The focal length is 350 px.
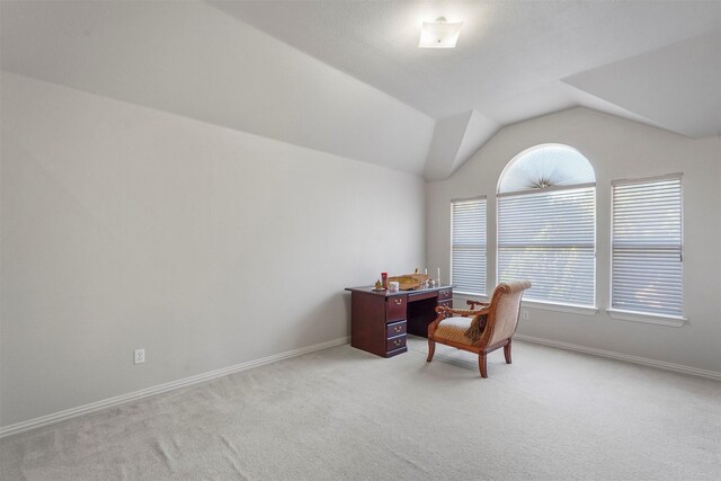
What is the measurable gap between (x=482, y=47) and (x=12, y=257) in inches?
150

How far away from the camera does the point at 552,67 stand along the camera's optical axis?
10.3ft

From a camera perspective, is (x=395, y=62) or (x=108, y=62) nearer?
(x=108, y=62)

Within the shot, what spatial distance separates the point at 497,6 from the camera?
236 cm

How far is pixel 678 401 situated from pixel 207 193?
4.47 metres

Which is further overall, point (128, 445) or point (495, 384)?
point (495, 384)

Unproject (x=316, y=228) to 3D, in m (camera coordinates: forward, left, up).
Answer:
(4.20, 0.54, 0.15)

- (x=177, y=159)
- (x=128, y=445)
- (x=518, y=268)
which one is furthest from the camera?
(x=518, y=268)

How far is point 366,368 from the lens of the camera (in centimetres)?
358

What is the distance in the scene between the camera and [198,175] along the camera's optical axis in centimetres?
325

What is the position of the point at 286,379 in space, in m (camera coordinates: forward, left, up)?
(3.28, 0.70, -1.31)

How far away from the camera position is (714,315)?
11.1 feet

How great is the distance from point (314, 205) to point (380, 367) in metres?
1.99

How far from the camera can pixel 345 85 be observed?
11.6 feet

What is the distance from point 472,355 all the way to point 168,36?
4178 mm

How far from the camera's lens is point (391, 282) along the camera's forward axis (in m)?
4.45

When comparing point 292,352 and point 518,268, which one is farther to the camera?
point 518,268

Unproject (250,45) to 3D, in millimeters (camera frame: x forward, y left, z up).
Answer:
(2826, 892, 1583)

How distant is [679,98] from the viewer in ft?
10.2

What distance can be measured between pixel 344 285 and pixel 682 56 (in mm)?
3866

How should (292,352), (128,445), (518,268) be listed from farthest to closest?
(518,268), (292,352), (128,445)

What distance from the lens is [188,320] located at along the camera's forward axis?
318cm

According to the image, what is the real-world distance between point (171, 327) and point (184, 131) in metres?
1.76
